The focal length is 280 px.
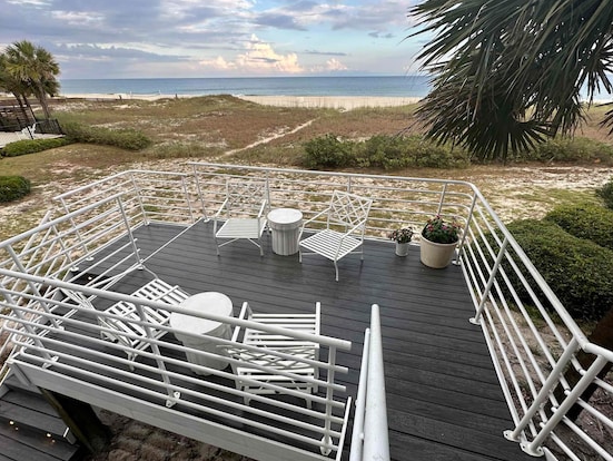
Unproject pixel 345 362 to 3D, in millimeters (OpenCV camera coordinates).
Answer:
(371, 1236, 2610)

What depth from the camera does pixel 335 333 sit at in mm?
2904

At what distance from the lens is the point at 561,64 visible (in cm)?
174

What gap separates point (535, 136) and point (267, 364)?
10.9 feet

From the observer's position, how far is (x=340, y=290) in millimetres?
3536

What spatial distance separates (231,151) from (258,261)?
37.7 ft

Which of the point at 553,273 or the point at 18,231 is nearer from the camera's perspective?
the point at 553,273

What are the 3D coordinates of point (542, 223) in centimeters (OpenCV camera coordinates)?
(457, -14, 529)

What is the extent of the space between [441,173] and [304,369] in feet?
36.1

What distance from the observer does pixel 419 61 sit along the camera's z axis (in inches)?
86.8

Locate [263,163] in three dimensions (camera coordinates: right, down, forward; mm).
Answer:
(-1883, -2969, 12269)

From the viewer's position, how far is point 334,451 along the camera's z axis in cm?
204

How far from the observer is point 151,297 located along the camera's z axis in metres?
3.34

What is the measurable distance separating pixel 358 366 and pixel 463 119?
8.37ft

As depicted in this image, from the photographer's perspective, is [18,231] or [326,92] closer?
[18,231]

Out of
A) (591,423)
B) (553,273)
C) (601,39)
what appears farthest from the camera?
(553,273)

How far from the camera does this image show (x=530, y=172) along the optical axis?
36.9ft

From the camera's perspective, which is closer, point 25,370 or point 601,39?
point 601,39

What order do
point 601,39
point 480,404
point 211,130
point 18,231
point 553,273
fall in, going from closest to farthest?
point 601,39, point 480,404, point 553,273, point 18,231, point 211,130

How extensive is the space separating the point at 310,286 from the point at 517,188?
9559 millimetres

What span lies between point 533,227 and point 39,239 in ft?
35.5

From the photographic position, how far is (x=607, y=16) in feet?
4.99

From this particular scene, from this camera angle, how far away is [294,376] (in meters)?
1.80
